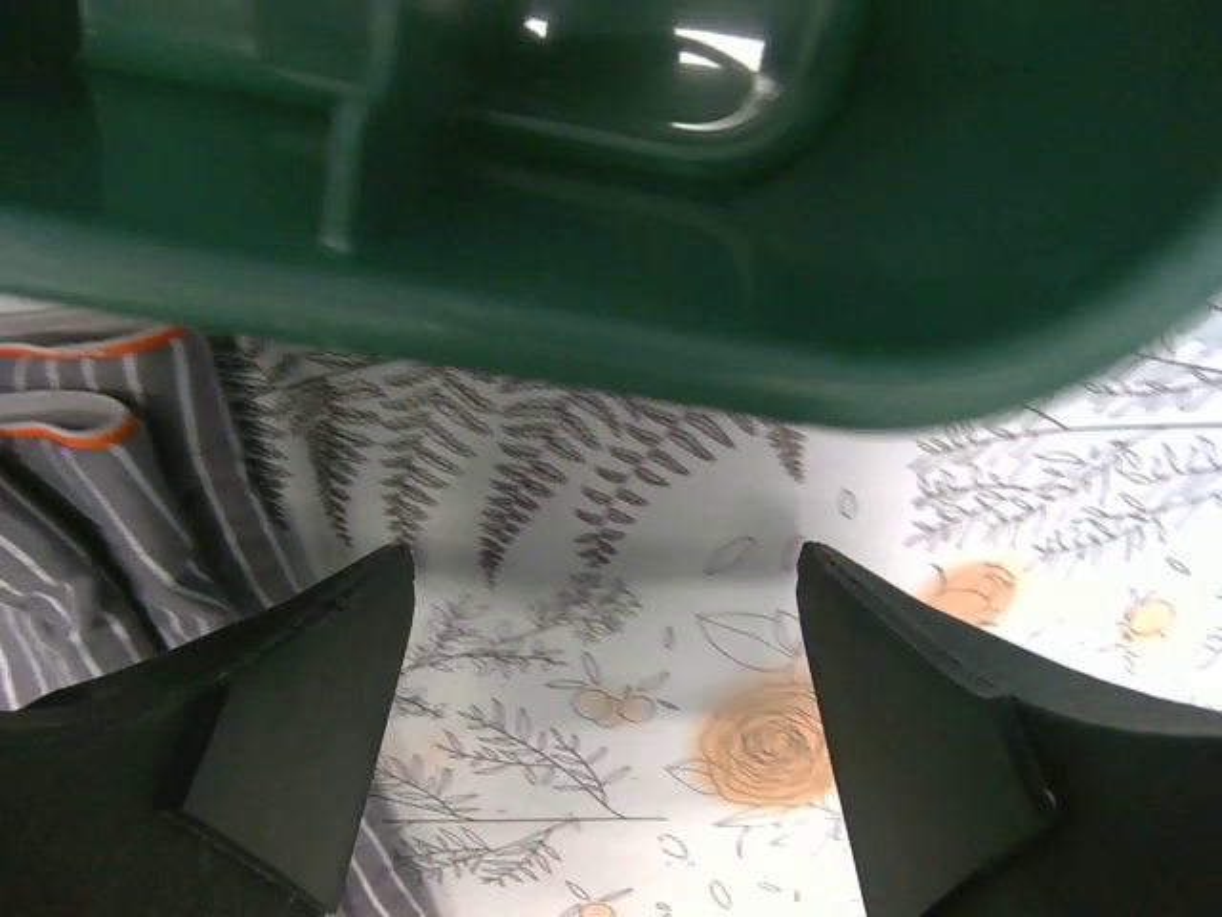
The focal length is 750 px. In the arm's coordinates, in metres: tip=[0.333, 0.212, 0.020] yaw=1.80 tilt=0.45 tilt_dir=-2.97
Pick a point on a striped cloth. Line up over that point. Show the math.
Striped cloth: pixel (138, 535)
Where the gripper would land: (604, 546)
Gap right in the image ≈ -0.075 m
Gap up in the image ≈ 0.019 m
Image right, in the arm's axes = (cos(yaw), sin(yaw)) = (cos(1.80), sin(1.80)) = (-0.227, 0.974)
Image up, in the arm's axes = (-sin(yaw), cos(yaw)) = (-0.974, -0.227)
Move = gap right · image right + gap up · image up = -0.075 · (-0.227, 0.974) + 0.019 · (-0.974, -0.227) = (-0.001, -0.077) m
Goal = tip + move = (0.333, 0.212) + (-0.001, -0.077) = (0.332, 0.135) m
Distance to move = √((-0.001)² + (-0.077)²) = 0.077 m
Lined up already (within 0.02 m)? 0.077 ≥ 0.02, so no
